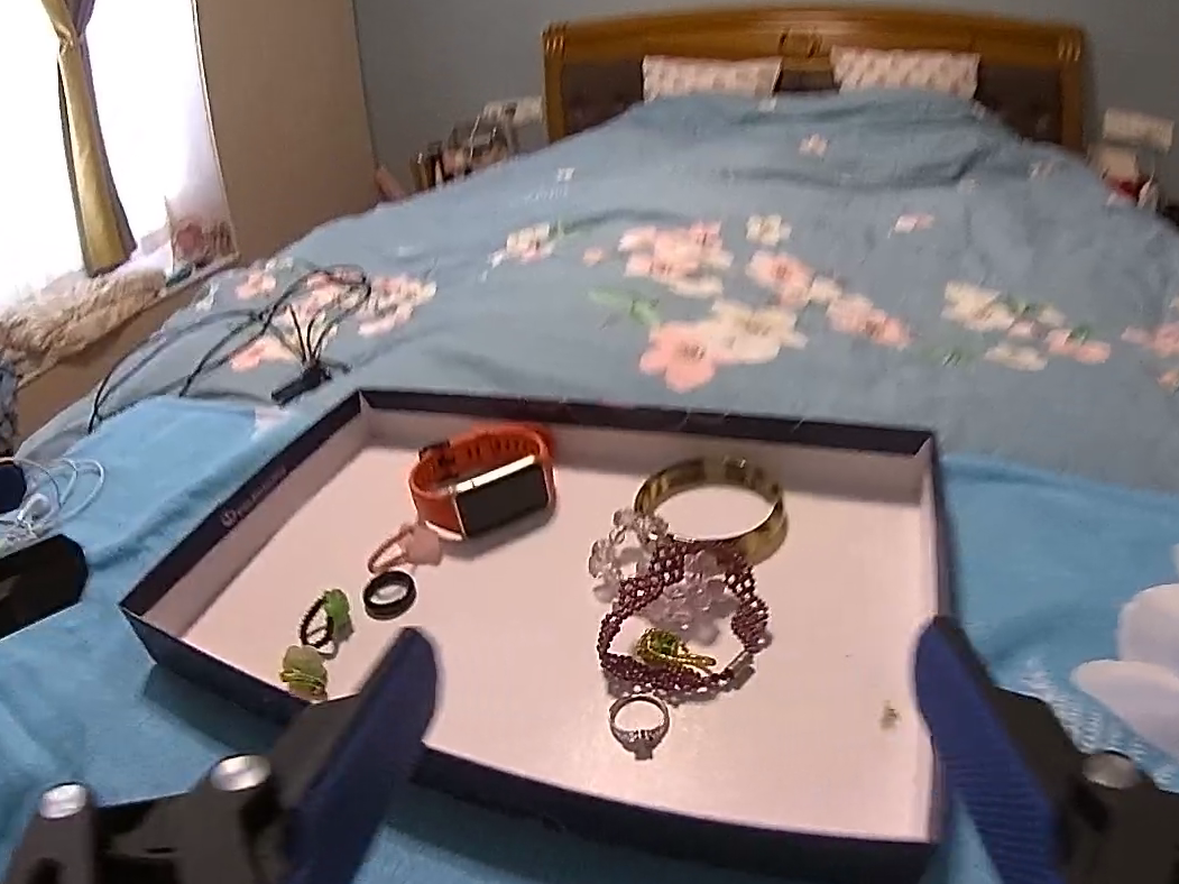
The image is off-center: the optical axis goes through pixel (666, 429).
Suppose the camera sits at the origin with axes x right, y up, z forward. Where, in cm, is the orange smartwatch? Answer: (-7.1, -1.3, 28.3)
